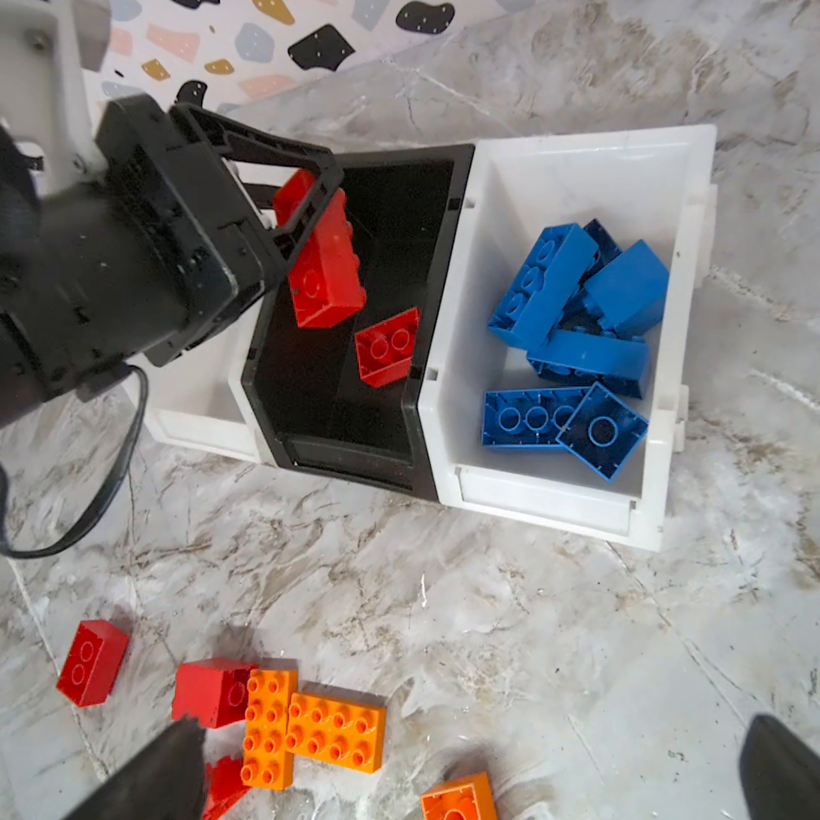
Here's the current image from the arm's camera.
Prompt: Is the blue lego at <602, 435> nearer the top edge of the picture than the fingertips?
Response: yes

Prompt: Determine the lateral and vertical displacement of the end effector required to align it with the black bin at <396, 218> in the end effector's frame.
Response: left: 49mm and up: 44mm

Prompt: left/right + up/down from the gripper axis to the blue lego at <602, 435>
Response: right: 62mm and down: 28mm

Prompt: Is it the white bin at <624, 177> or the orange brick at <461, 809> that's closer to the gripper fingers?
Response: the orange brick

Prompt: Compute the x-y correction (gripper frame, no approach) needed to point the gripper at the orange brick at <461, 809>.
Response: left: 5mm and down: 199mm

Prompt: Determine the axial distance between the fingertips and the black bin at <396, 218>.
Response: about 332mm

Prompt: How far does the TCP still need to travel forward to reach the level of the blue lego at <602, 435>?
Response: about 167mm

